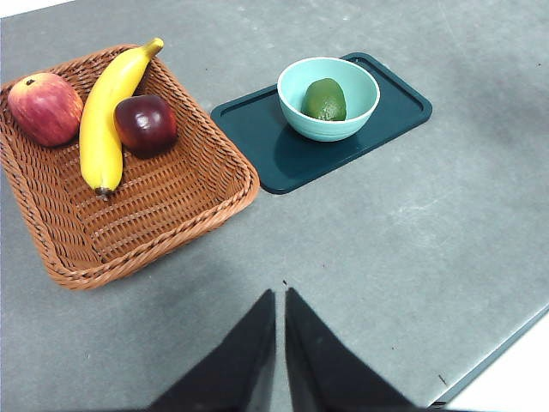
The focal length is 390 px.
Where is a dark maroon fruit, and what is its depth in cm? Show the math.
Position in the image: (147, 123)
Opposite edges: (136, 96), (157, 154)
Size in pixels = √((157 - 136)² + (154 - 96)²) = 62 px
Physical size ≈ 6.3 cm
Distance from the camera = focal length · physical size / size in pixels = 390 · 6.3 / 62 = 39.6 cm
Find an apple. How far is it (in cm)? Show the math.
Position in the image: (44, 106)
Opposite edges: (21, 127), (73, 88)
Size in pixels = √((73 - 21)² + (127 - 88)²) = 65 px
Physical size ≈ 6.7 cm
Distance from the camera = focal length · physical size / size in pixels = 390 · 6.7 / 65 = 40.2 cm
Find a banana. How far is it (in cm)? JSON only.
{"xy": [107, 116], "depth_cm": 42.5}
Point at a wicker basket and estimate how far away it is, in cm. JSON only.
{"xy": [184, 184], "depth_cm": 43.0}
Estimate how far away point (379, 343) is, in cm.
34.6
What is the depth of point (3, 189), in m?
0.429
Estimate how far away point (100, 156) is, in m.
0.399
